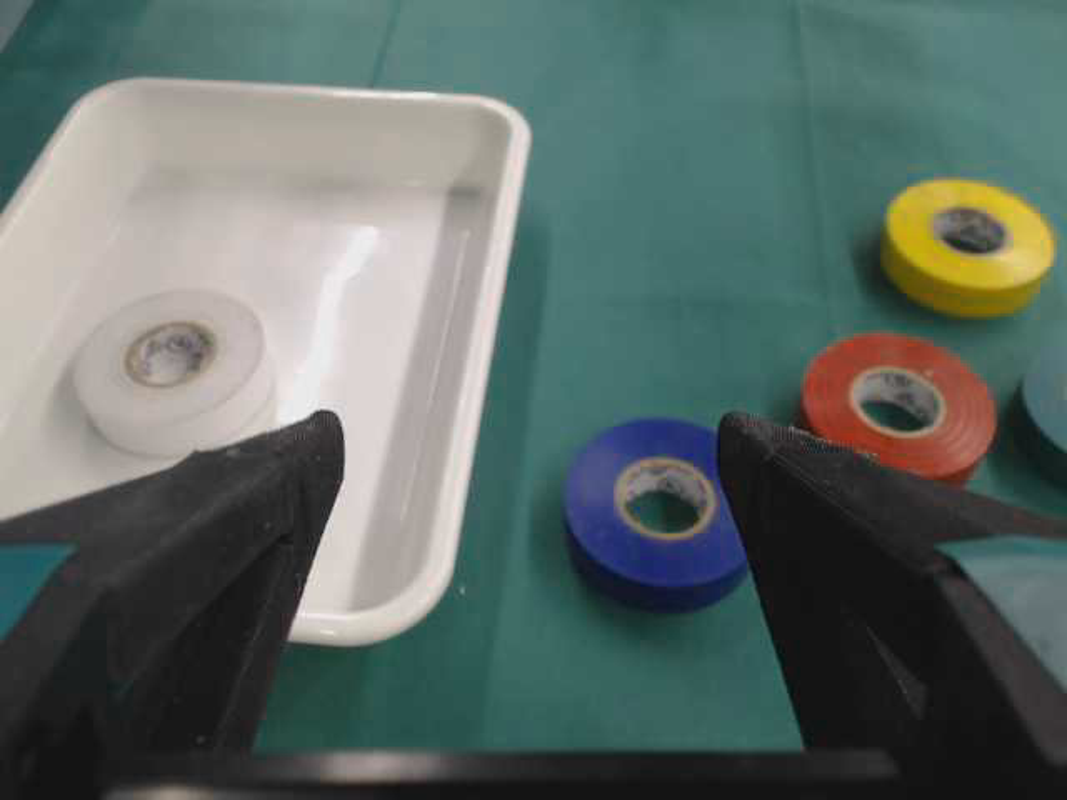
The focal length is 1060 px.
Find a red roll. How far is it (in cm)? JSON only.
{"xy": [861, 374], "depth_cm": 42.9}
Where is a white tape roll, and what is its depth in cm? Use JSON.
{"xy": [172, 375], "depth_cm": 43.6}
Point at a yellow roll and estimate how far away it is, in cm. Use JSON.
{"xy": [969, 250], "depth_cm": 50.6}
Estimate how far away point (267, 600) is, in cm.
13.6
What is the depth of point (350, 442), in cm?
43.2
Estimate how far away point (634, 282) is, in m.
0.49
